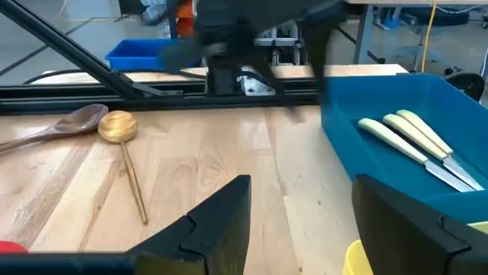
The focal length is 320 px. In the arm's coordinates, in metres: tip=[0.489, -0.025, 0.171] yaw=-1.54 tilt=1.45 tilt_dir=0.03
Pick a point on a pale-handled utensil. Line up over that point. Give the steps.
Pale-handled utensil: pixel (373, 126)
Going straight down, the gripper lands: below the picture
Error right in the picture ≈ 0.131 m
Error up in the picture ≈ 0.306 m
Picture right, in the arm's axes = (cos(yaw), sin(yaw)) = (cos(-1.54), sin(-1.54)) = (0.031, -1.000)
Picture up, in the arm's axes = (-sin(yaw), cos(yaw)) = (1.000, 0.031)
Move = error right × picture right + error up × picture up = 0.131 × (0.031, -1.000) + 0.306 × (1.000, 0.031) = (0.310, -0.122) m
Target = tip + move = (0.489, -0.025) + (0.310, -0.122) = (0.799, -0.147) m
Length of the move = √(0.310² + (-0.122)²) = 0.333 m
Lined up to begin with (within 0.02 m)? 0.333 ≥ 0.02, so no
